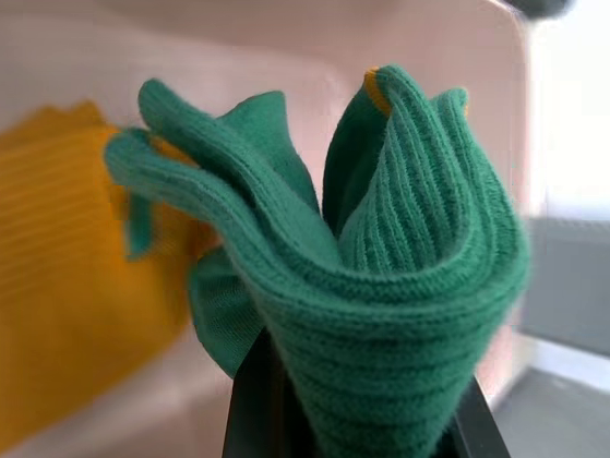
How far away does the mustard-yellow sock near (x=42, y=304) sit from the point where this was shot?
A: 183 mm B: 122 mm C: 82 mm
B
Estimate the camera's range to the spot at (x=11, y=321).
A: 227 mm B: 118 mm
B
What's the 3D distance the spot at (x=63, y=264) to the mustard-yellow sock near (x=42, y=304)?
13 mm
